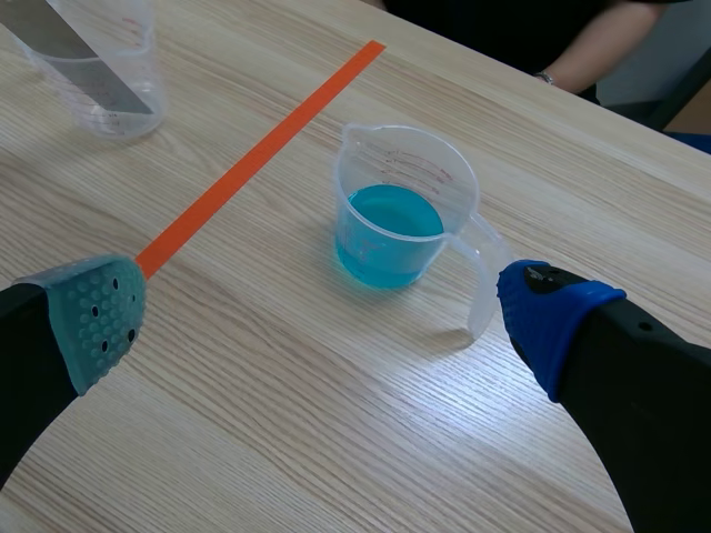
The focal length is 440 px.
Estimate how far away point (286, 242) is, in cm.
33.7
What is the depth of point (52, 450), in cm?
24.8
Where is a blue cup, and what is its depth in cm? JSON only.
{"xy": [400, 212], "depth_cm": 33.9}
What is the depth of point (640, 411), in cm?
7.1
